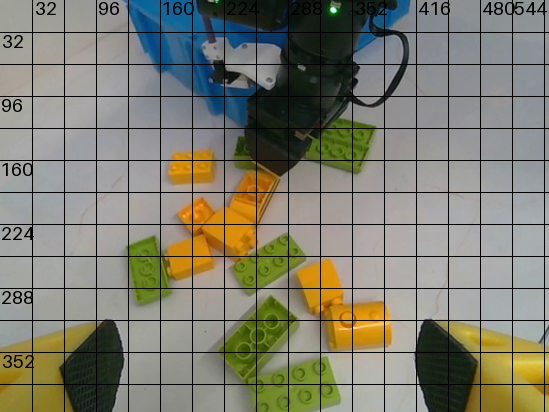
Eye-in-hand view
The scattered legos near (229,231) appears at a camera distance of 375 millimetres.
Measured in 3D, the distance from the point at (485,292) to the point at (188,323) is 257 millimetres.
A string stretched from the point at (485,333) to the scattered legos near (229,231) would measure 303 millimetres.
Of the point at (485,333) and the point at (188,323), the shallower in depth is the point at (485,333).
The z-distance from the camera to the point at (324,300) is 344 millimetres.
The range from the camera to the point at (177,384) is 333 millimetres.
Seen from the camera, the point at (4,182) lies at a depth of 482 millimetres.
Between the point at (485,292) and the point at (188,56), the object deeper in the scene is the point at (188,56).
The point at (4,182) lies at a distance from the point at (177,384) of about 340 millimetres.
